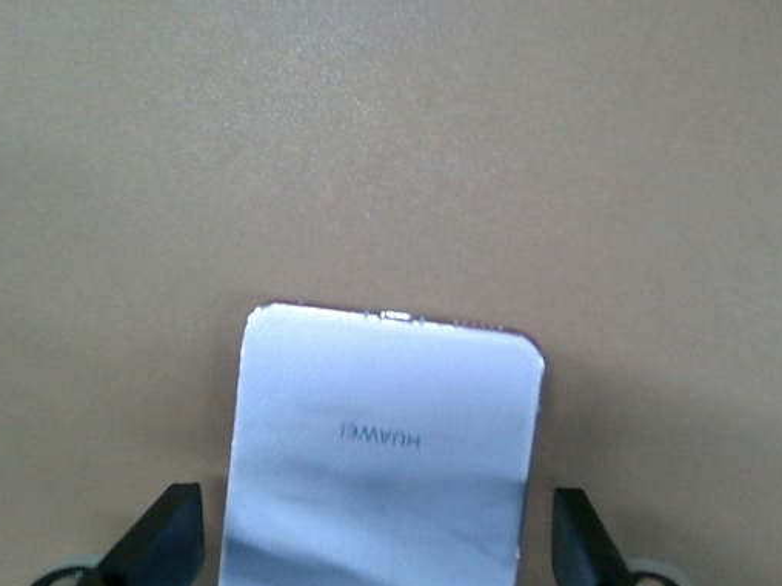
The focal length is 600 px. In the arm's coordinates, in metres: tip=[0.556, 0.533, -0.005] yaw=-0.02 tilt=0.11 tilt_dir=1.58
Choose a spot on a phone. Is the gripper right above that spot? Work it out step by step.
Phone: at (380, 468)
Where the gripper would land: (383, 502)
Gap right in the picture ≈ 0.001 m
Gap up in the picture ≈ 0.016 m
Picture right, in the arm's axes = (cos(yaw), sin(yaw)) = (cos(-0.02), sin(-0.02)) = (1.000, -0.020)
Picture up, in the arm's axes = (-sin(yaw), cos(yaw)) = (0.020, 1.000)
Move = gap right * picture right + gap up * picture up = 0.001 * (1.000, -0.020) + 0.016 * (0.020, 1.000) = (0.001, 0.016) m
Goal = tip + move = (0.556, 0.533) + (0.001, 0.016) = (0.557, 0.549) m
Distance to move = sqrt(0.001^2 + 0.016^2) = 0.016 m
Lined up (within 0.02 m)? 0.016 < 0.02, so yes
